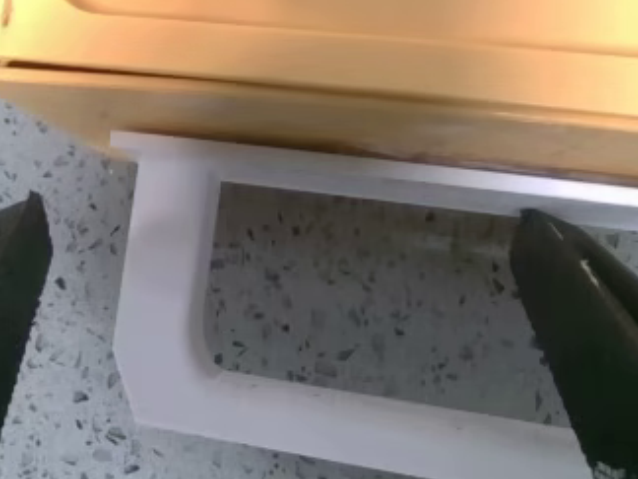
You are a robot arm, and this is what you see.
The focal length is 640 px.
the depth at the yellow drawer at (434, 12), in cm? No need to be exact. 9
How far away does point (304, 328) sit from the point where this was shot, in cm? No need to be exact. 17
ok so point (505, 478) and point (201, 12), which one is further away from the camera in this shot point (505, 478)
Looking at this photo, what's the depth of point (406, 186), in cm? No need to be exact. 12
distance from camera to point (77, 207), in cm? No need to be exact. 17
In this picture, how far from the camera is point (516, 361), in cm? No need to be exact. 16
Need depth of point (40, 184) from the camera. Measure in cm. No need to be exact. 17
How far is point (40, 184) to the yellow drawer at (434, 12), in cm? No need to be exact. 12
